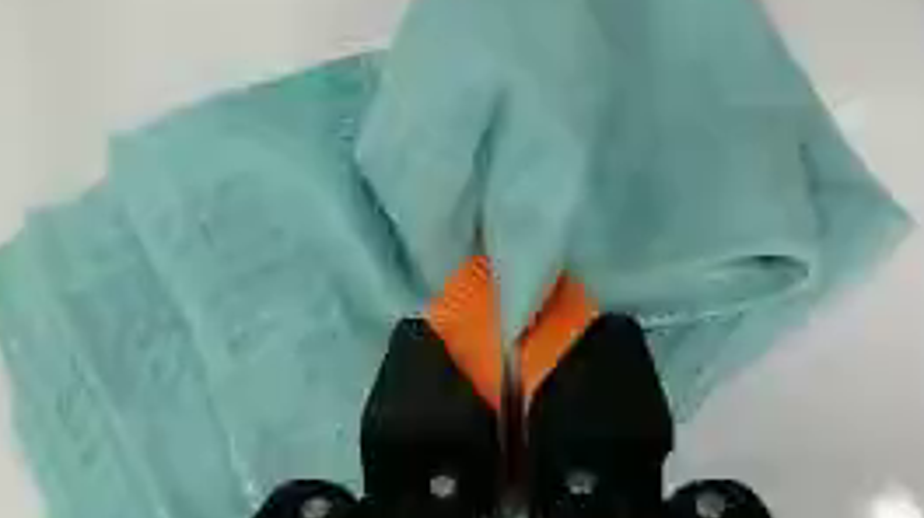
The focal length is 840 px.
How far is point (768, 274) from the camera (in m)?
0.192
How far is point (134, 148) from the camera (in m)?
0.207
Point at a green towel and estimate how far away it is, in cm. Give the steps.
Location: (670, 141)
Edges: (30, 460), (803, 81)
Size in the image = sqrt((803 - 30)^2 + (460 - 81)^2) = 861 px
Actual size: about 20.6 cm
Depth = focal length * actual size / size in the image = 840 * 20.6 / 861 = 20.1 cm
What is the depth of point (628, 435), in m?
0.130
